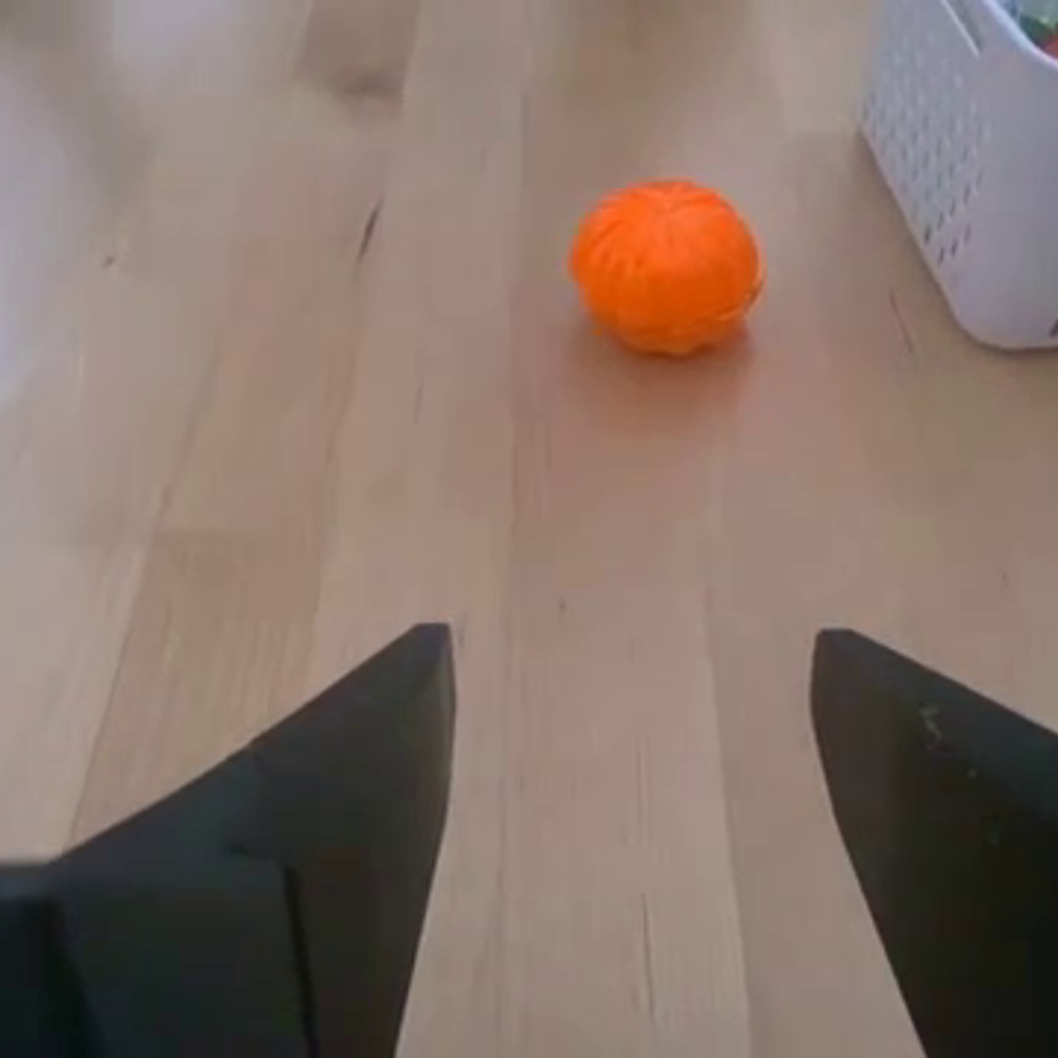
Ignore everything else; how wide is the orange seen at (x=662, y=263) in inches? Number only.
2.0
